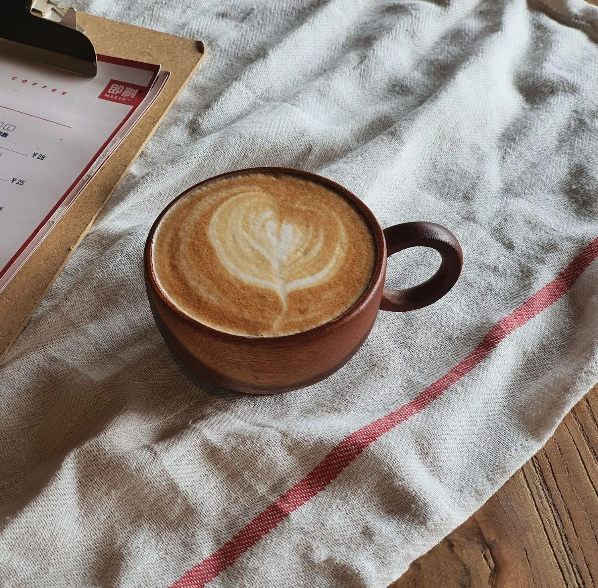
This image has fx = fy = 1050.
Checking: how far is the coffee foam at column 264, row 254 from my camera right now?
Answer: About 41.0 centimeters from the camera.
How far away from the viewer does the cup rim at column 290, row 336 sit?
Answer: I'd say 38.2 centimeters.
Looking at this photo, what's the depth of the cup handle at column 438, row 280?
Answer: 43.0 centimeters.
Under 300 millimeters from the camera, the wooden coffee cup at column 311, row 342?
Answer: no
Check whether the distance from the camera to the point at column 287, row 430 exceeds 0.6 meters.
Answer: no
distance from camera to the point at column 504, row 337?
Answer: Its depth is about 45.4 centimeters.
